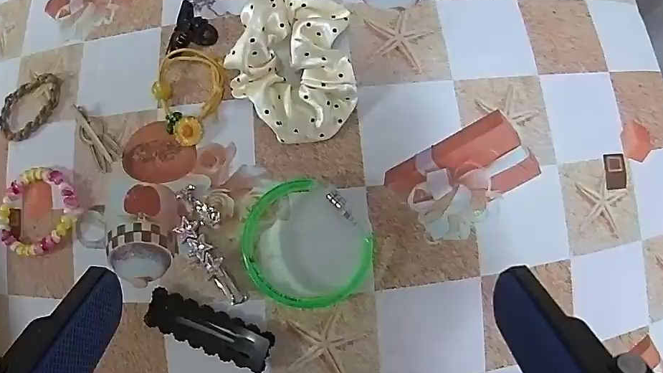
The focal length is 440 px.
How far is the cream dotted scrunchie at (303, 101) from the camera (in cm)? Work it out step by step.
Real size ≈ 8.0 cm
Edges: (254, 106), (348, 10)
Size in the image = √((348 − 254)² + (106 − 10)²) = 134 px
Distance from the camera = focal length × real size ÷ size in the image = 440 × 8.0 ÷ 134 = 26.3 cm
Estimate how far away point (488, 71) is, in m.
0.282
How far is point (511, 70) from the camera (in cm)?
28.2
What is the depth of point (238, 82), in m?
0.265
